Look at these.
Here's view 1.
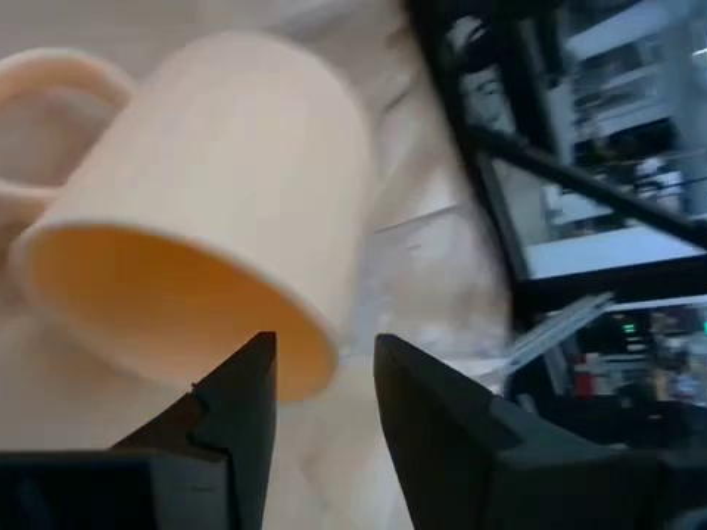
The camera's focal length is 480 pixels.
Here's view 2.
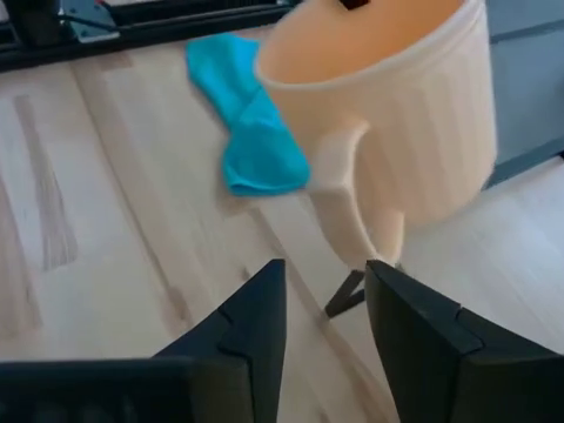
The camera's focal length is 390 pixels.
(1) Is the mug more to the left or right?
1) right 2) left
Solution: 1
